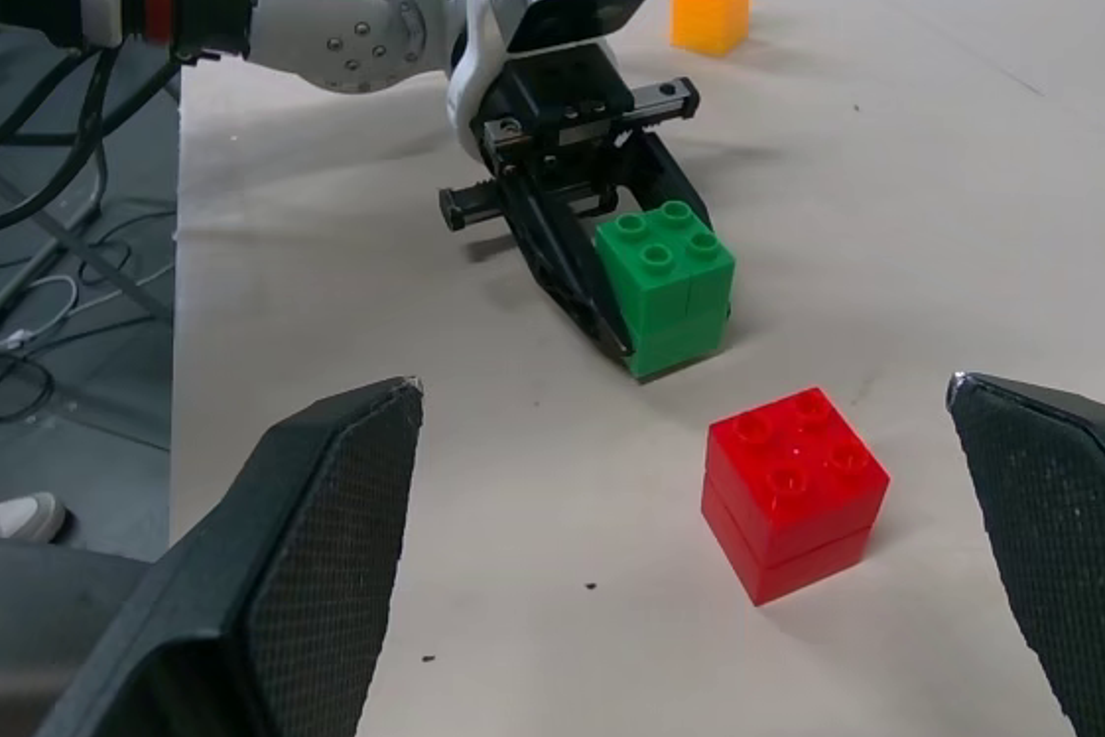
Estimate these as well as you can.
For my lab report, what is the width of the green cube near x=666, y=284? Answer in centimetres. Round it. Answer: about 3cm
Pick the nearer of the red cube near x=794, y=489 and the yellow-orange cube near x=710, y=2. Answer: the red cube
Camera-to-green cube near x=666, y=284 range? Answer in centimetres. Round it. Answer: about 22cm
